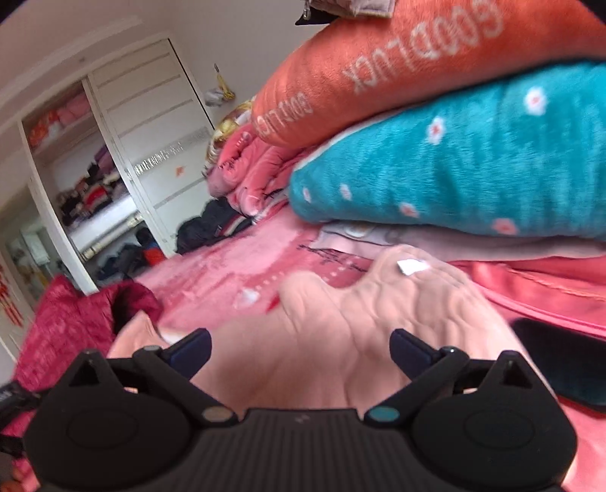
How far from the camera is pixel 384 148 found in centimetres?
28.0

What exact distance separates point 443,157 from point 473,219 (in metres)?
0.064

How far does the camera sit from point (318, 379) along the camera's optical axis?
181 millimetres

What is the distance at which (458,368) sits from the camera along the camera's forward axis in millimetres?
72

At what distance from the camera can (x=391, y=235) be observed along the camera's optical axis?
38.4 centimetres

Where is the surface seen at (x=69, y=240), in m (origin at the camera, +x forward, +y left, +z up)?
(1.770, 1.970, 0.197)

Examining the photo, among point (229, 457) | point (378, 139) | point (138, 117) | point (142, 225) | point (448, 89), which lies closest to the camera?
point (229, 457)

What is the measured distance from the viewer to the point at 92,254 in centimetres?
192.3

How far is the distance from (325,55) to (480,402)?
1.149ft

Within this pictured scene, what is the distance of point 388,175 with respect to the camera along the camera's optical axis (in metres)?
0.288

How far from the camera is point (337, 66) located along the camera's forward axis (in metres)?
0.257

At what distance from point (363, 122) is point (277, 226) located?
18.51 inches

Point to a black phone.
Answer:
[561, 364]

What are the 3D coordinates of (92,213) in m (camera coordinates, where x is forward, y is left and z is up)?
(1.911, 1.827, 0.441)

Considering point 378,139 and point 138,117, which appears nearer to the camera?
point 378,139

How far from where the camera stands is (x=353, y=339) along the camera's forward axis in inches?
8.05

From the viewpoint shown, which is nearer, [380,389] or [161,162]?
[380,389]

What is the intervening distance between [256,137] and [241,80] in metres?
0.860
